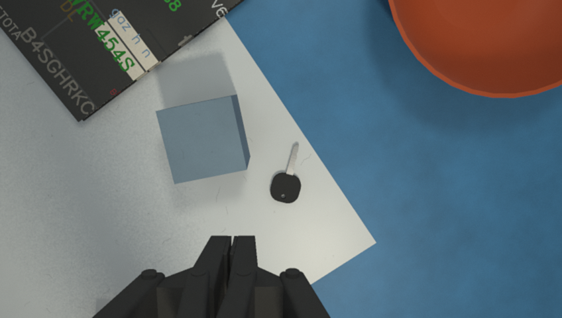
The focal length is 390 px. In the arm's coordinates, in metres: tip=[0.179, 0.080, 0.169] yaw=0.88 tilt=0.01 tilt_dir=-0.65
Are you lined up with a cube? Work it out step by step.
Cube: pixel (204, 138)
Spot straight below the gripper: (251, 170)
Offset right in the image ≈ -0.029 m
Offset up in the image ≈ 0.034 m
Image right, in the arm's axes = (cos(yaw), sin(yaw)) = (cos(0.88), sin(0.88)) = (0.637, 0.771)
Image up, in the arm's axes = (-sin(yaw), cos(yaw)) = (-0.771, 0.637)
Move = offset right · image right + offset up · image up = -0.029 · (0.637, 0.771) + 0.034 · (-0.771, 0.637) = (-0.045, -0.001) m
New position = tip + move = (0.179, 0.080) + (-0.045, -0.001) = (0.134, 0.079) m
Length of the move = √((-0.045)² + (-0.001)²) = 0.045 m
Lined up (within 0.02 m)? 0.045 ≥ 0.02, so no
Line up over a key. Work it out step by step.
Key: pixel (287, 182)
Spot straight below the gripper: (251, 170)
Offset right in the image ≈ 0.030 m
Offset up in the image ≈ -0.010 m
Image right, in the arm's axes = (cos(yaw), sin(yaw)) = (cos(0.88), sin(0.88)) = (0.637, 0.771)
Image up, in the arm's axes = (-sin(yaw), cos(yaw)) = (-0.771, 0.637)
Move = offset right · image right + offset up · image up = 0.030 · (0.637, 0.771) + (-0.010) · (-0.771, 0.637) = (0.027, 0.017) m
New position = tip + move = (0.179, 0.080) + (0.027, 0.017) = (0.206, 0.097) m
Length of the move = √(0.027² + 0.017²) = 0.032 m
Lined up before the move (within 0.02 m)? 0.032 ≥ 0.02, so no
